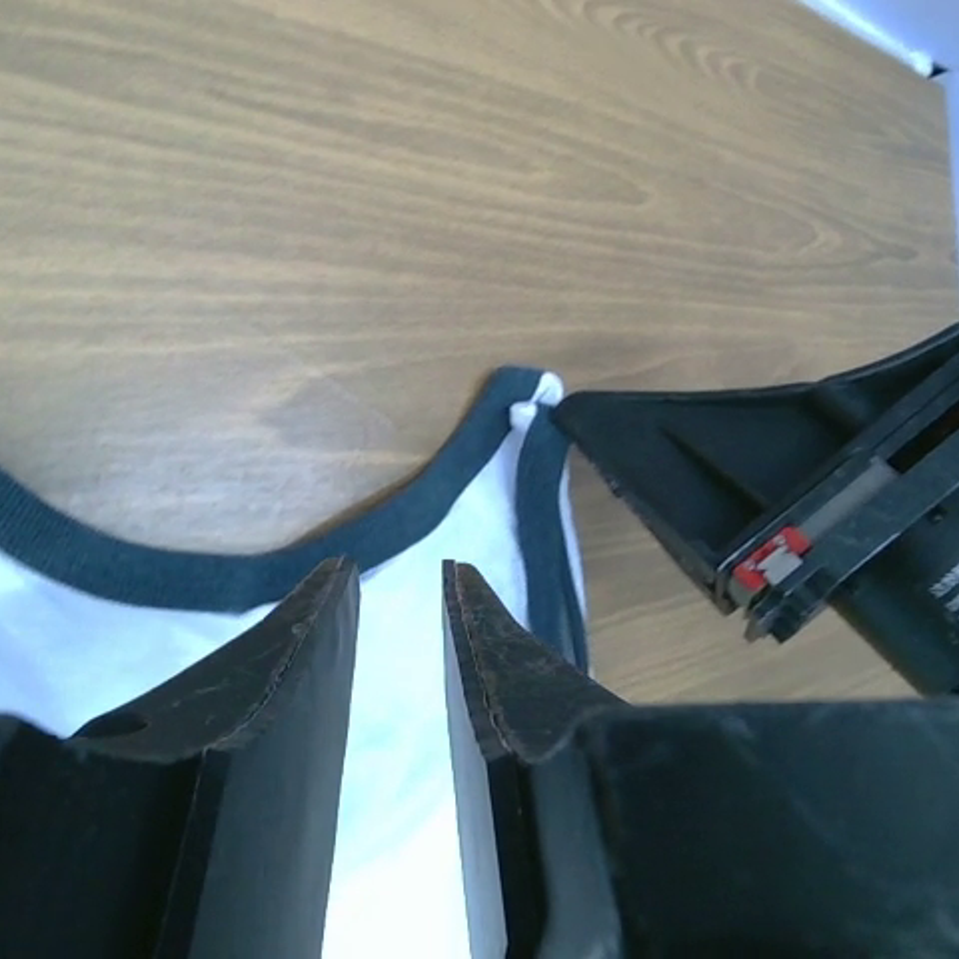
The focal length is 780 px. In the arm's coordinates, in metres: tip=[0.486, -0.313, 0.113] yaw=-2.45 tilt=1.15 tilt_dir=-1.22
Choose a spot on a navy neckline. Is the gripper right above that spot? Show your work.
Navy neckline: pixel (244, 570)
Going straight down, the gripper lands at: (219, 586)
Gap right in the image ≈ 0.005 m
Gap up in the image ≈ 0.005 m
Image right, in the arm's axes = (cos(yaw), sin(yaw)) = (cos(-2.45), sin(-2.45)) = (-0.770, -0.638)
Image up, in the arm's axes = (-sin(yaw), cos(yaw)) = (0.638, -0.770)
Move = gap right × image right + gap up × image up = 0.005 × (-0.770, -0.638) + 0.005 × (0.638, -0.770) = (-0.001, -0.007) m
Goal = tip + move = (0.486, -0.313) + (-0.001, -0.007) = (0.485, -0.320) m
Length of the move = √((-0.001)² + (-0.007)²) = 0.007 m
Lined up (within 0.02 m)? 0.007 < 0.02, so yes
